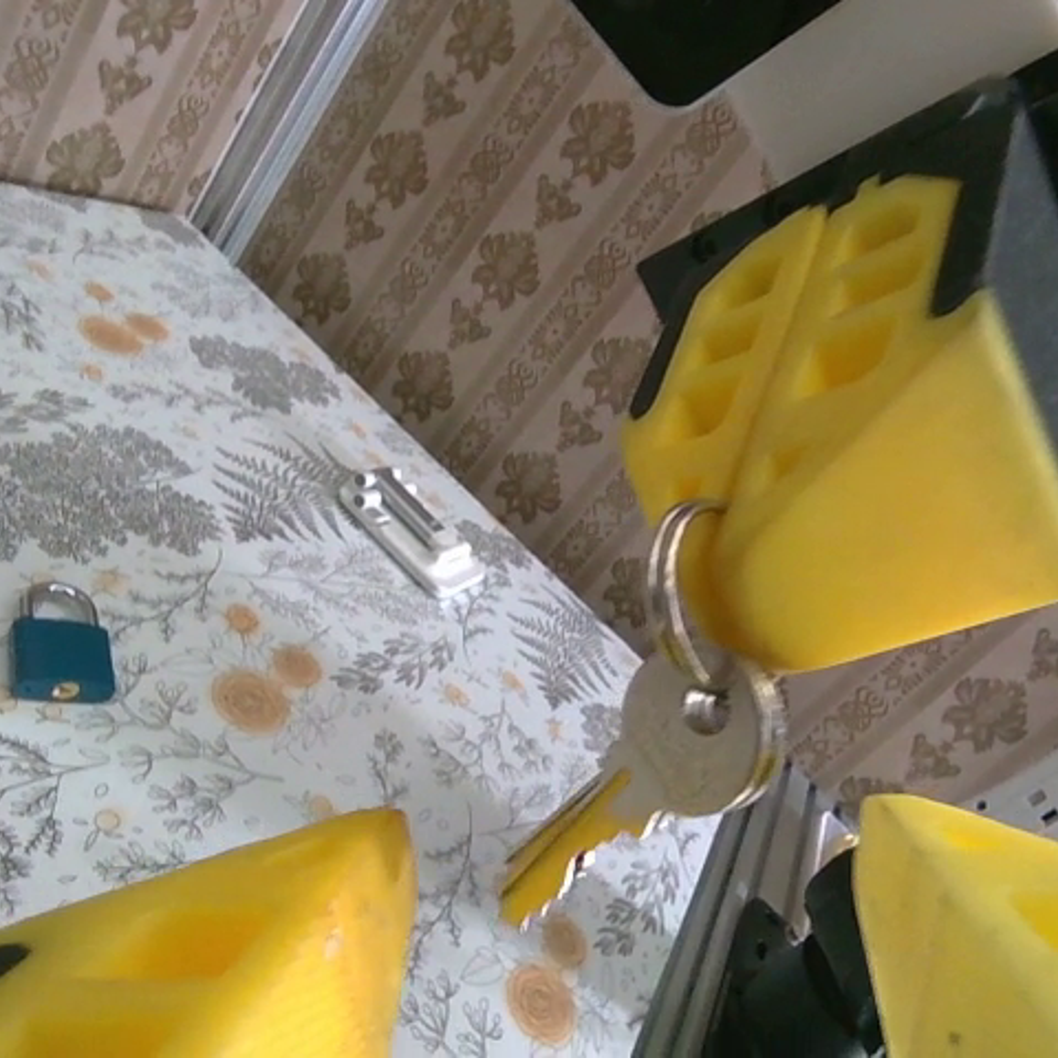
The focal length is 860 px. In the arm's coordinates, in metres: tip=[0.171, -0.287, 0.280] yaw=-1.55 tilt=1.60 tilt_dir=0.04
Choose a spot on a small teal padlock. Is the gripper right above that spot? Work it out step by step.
Small teal padlock: at (62, 660)
Where the gripper would land: (636, 844)
Offset right in the picture ≈ -0.115 m
Offset up in the picture ≈ 0.234 m
Picture right, in the arm's axes = (cos(yaw), sin(yaw)) = (cos(-1.55), sin(-1.55)) = (0.021, -1.000)
Picture up, in the arm's axes = (-sin(yaw), cos(yaw)) = (1.000, 0.021)
Move = offset right × picture right + offset up × picture up = -0.115 × (0.021, -1.000) + 0.234 × (1.000, 0.021) = (0.232, 0.120) m
Target = tip + move = (0.171, -0.287) + (0.232, 0.120) = (0.403, -0.167) m
Distance to move = √(0.232² + 0.120²) = 0.261 m
Lined up (within 0.02 m)? 0.261 ≥ 0.02, so no
